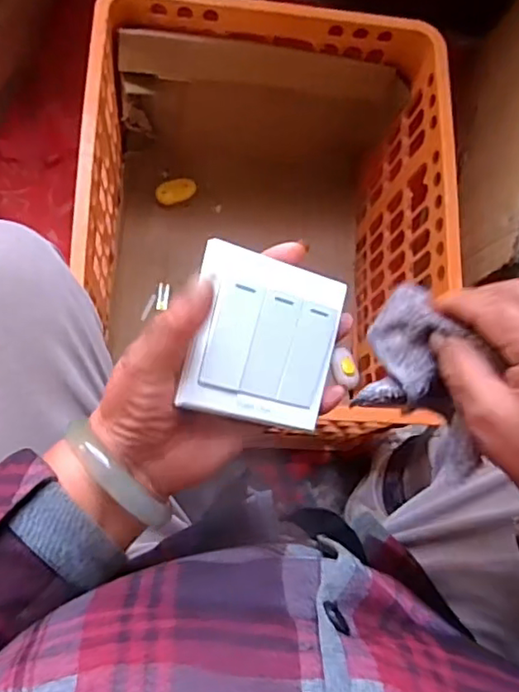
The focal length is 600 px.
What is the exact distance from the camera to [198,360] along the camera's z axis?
0.30m

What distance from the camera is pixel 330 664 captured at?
22.8cm

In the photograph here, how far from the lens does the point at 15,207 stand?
2.895 feet

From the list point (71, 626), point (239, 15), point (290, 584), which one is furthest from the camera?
point (239, 15)

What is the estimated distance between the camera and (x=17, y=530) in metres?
0.28

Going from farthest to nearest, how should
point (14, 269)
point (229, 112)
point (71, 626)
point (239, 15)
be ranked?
point (229, 112) → point (239, 15) → point (14, 269) → point (71, 626)

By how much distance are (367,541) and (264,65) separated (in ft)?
1.93

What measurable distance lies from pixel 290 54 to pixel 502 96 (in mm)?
277

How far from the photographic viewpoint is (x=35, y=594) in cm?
28.0

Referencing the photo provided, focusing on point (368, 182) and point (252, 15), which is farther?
point (368, 182)

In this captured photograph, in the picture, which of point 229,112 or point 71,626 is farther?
point 229,112

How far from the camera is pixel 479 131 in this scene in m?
0.83

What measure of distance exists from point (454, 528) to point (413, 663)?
21.4 cm

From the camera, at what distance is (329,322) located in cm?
33.0

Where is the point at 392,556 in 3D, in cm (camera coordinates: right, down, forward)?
(9.4, 15.0, 42.2)

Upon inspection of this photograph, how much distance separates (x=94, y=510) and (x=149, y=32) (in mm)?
607

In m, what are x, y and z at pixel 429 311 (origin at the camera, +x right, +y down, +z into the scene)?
(0.091, -0.018, 0.330)

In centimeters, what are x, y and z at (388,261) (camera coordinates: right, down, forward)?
(16.8, -10.8, 80.7)

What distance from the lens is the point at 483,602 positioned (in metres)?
0.42

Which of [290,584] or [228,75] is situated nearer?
[290,584]

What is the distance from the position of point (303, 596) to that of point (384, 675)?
0.06 meters

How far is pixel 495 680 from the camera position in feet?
0.84

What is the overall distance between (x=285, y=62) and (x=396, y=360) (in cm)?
54.6
